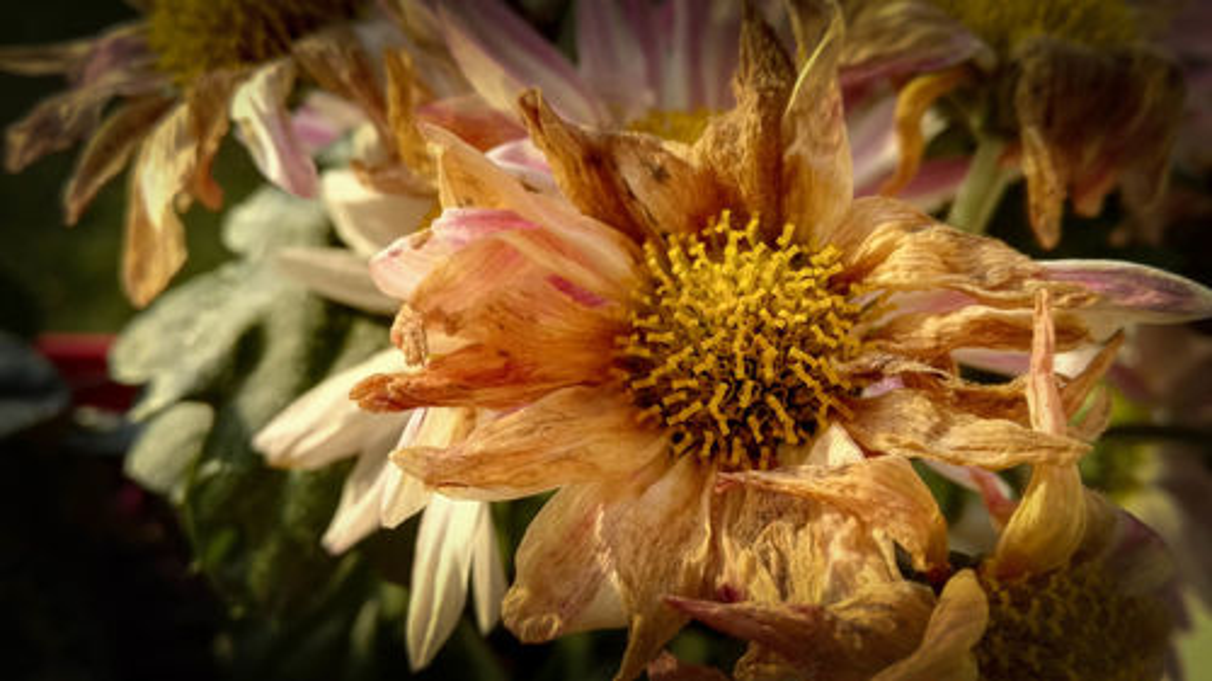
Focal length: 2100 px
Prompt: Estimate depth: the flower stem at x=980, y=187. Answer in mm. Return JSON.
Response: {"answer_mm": 181}

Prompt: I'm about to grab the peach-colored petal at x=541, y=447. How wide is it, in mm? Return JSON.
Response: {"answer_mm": 6}

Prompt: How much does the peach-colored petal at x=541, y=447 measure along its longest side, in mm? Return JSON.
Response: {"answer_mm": 18}

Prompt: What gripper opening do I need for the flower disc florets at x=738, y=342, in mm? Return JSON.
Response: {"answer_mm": 18}

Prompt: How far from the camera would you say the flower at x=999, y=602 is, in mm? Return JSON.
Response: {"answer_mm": 153}

